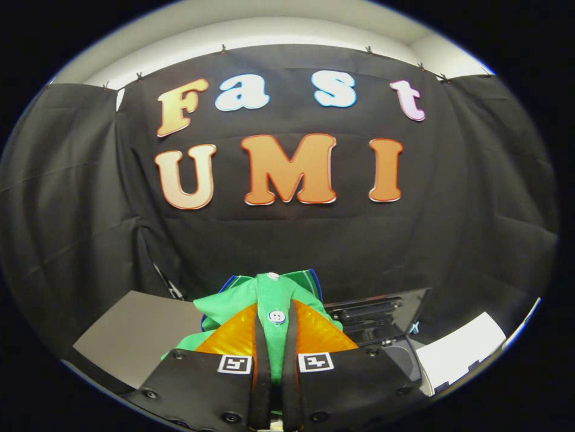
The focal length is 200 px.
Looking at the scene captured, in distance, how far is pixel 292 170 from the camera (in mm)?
794

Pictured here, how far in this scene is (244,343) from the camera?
0.246ft

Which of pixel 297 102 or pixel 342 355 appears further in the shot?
pixel 297 102

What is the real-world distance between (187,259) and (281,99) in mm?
1072

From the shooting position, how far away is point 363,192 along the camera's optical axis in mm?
813

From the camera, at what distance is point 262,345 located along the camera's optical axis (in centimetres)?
7.5

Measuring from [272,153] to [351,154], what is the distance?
337 mm

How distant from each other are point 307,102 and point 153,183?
2.805 ft

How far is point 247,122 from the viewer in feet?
2.431

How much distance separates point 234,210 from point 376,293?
3.012ft

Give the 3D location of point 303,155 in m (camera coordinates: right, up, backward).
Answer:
(0.068, 0.286, -0.778)

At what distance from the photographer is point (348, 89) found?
688 mm

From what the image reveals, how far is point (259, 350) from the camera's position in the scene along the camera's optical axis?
70mm

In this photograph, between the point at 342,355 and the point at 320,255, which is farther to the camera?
the point at 320,255

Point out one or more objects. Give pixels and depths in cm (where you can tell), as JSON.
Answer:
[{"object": "dark raised panel", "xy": [381, 309], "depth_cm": 38.9}, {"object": "green garment", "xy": [241, 300]}]

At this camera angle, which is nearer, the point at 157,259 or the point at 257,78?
the point at 257,78

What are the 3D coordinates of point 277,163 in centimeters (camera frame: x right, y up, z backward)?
(-3.9, 25.0, -78.8)

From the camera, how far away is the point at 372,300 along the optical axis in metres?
0.404
